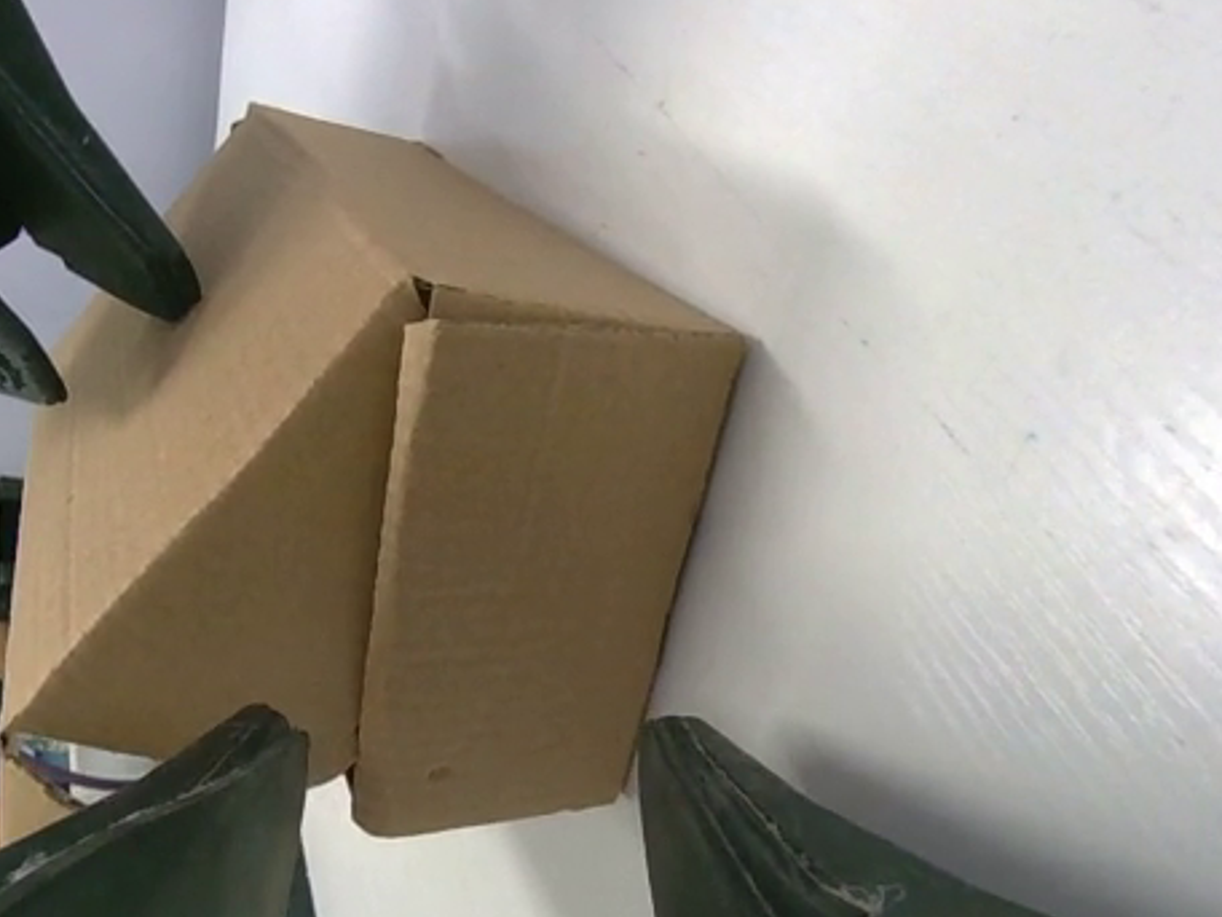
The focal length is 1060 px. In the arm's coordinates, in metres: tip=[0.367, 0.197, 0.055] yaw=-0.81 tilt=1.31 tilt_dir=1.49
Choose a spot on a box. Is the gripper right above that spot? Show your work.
Box: pixel (381, 500)
Where the gripper would land: (733, 705)
Gap right in the image ≈ -0.007 m
Gap up in the image ≈ 0.032 m
Image right, in the arm's axes = (cos(yaw), sin(yaw)) = (cos(-0.81), sin(-0.81)) = (0.689, -0.724)
Image up, in the arm's axes = (-sin(yaw), cos(yaw)) = (0.724, 0.689)
Move = gap right × image right + gap up × image up = -0.007 × (0.689, -0.724) + 0.032 × (0.724, 0.689) = (0.018, 0.027) m
New position = tip + move = (0.367, 0.197) + (0.018, 0.027) = (0.385, 0.224) m
Distance to move = √(0.018² + 0.027²) = 0.032 m
Lined up (within 0.02 m)? 0.032 ≥ 0.02, so no
